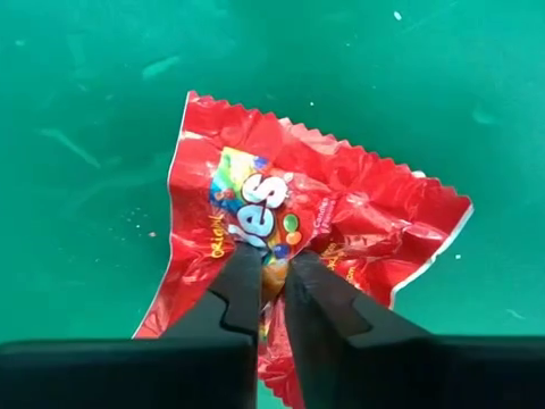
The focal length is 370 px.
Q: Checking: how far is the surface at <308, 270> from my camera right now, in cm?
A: Around 8.7 cm
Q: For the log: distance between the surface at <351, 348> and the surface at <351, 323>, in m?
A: Around 0.007 m
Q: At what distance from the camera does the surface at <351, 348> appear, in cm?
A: Around 5.7 cm
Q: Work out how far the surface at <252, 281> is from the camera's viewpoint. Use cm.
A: Around 8.0 cm
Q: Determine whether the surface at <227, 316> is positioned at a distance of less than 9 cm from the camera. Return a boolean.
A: True
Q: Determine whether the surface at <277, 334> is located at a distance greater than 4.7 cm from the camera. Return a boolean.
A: True
